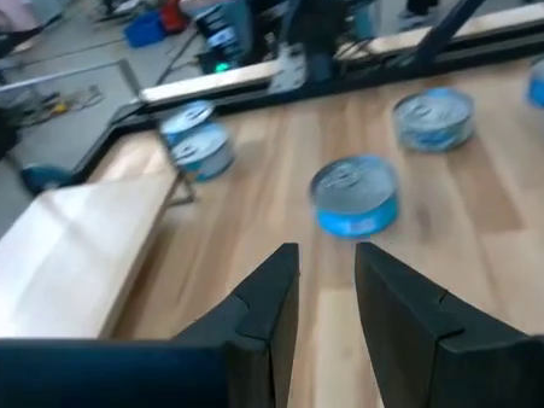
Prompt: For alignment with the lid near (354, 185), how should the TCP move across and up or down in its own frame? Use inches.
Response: Right: 1.8 in, then down: 2.6 in.

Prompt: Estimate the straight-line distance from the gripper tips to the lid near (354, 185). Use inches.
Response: 10.8 in.

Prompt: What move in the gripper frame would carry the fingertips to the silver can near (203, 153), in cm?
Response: Left: 12.9 cm, then down: 6.6 cm, then forward: 38.7 cm.

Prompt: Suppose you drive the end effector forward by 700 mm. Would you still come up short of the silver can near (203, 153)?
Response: No.

